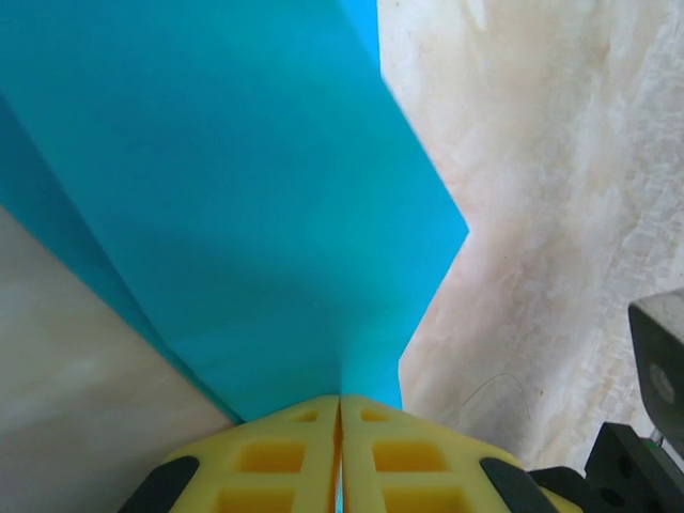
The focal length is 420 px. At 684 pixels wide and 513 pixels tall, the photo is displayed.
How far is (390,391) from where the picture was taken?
10.4 cm

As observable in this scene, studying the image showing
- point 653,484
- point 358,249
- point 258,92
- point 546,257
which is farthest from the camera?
point 546,257

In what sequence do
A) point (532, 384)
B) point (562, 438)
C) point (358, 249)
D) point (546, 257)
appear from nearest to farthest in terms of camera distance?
point (358, 249) < point (546, 257) < point (532, 384) < point (562, 438)

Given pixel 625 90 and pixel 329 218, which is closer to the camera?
pixel 329 218

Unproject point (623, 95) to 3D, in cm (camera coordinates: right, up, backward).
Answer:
(12.0, 6.8, -17.2)

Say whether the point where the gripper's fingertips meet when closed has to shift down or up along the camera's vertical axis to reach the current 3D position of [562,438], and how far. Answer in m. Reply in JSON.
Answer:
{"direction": "down", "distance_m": 0.065}

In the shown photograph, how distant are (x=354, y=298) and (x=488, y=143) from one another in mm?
60

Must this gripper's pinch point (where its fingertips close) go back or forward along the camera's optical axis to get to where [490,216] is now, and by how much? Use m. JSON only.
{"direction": "forward", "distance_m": 0.028}

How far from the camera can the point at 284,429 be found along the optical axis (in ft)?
0.238

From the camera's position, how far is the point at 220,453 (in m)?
0.065

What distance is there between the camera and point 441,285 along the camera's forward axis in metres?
0.113

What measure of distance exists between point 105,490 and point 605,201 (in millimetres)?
209

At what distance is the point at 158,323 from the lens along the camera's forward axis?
6.3 centimetres

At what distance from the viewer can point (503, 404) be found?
16.2cm

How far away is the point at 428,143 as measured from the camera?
0.096 m

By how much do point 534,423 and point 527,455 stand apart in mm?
18

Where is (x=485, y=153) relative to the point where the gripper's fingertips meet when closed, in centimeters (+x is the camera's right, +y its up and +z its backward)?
(4.0, 6.3, -1.9)

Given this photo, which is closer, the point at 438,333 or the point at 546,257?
the point at 438,333

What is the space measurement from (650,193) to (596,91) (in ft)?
0.397

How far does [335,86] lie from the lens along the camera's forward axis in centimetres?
7.3

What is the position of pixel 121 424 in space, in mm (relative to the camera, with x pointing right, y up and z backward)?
(-33, -25, -64)

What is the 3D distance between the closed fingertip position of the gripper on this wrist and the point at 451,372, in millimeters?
49

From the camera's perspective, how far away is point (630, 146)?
0.193 metres

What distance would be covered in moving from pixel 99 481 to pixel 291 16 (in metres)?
0.077

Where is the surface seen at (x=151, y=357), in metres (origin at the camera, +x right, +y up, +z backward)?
(-0.028, -0.015, -0.064)

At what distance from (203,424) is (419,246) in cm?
6.0
